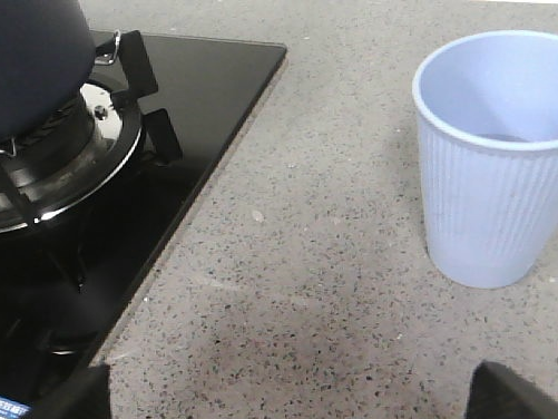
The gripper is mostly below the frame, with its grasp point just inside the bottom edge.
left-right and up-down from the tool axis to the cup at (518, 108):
right by 11.2 cm and up by 4.4 cm
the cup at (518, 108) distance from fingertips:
21.7 cm
